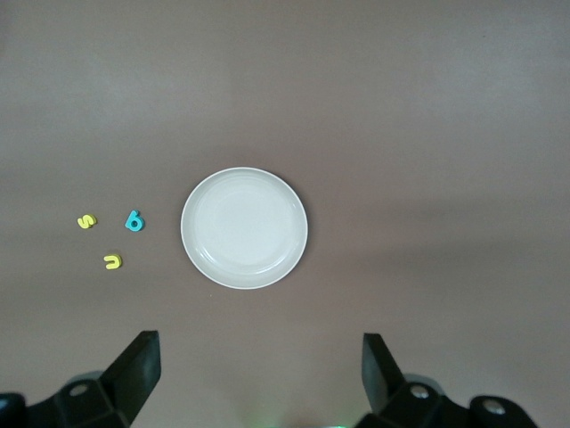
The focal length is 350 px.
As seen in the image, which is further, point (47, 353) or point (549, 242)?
point (47, 353)

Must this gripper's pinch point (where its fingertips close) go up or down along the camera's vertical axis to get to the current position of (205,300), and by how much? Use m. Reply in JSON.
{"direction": "down", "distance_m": 0.088}

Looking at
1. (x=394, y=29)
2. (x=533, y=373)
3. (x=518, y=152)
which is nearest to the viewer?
(x=394, y=29)

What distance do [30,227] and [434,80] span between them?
26.94 inches

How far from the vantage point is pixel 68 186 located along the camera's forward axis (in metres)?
0.551

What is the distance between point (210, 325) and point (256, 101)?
385 mm

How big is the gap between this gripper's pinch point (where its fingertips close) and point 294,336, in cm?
47.0

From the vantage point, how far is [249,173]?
0.534 metres

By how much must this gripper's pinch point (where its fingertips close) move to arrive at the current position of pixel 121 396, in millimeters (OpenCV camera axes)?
(-45, 1, -49)

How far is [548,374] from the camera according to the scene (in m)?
0.614

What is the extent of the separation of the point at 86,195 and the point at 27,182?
3.82 inches

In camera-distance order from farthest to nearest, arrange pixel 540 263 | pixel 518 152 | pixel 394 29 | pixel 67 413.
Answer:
1. pixel 540 263
2. pixel 518 152
3. pixel 394 29
4. pixel 67 413

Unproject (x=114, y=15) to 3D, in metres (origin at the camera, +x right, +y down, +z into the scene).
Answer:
(-0.250, -0.289, 0.494)

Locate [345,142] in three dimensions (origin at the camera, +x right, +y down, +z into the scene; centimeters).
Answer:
(8.9, -11.3, 53.2)

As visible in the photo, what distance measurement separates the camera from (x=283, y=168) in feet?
1.778

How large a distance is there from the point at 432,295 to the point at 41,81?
70.9 cm

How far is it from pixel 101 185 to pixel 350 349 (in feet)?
1.656

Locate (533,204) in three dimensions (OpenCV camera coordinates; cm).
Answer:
(39.6, -1.7, 55.0)

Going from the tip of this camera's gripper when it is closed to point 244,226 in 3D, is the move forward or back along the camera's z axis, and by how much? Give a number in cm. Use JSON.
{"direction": "forward", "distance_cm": 39.6}

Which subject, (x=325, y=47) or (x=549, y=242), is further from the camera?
(x=549, y=242)

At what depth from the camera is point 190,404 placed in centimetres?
64.2

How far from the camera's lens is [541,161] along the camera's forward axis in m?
0.535

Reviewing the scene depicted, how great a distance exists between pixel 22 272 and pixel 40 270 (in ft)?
0.103

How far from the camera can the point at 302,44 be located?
50.0 cm

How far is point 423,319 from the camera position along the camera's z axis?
59.7 cm

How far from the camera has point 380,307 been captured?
0.592 metres

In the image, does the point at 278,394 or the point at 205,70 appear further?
the point at 278,394
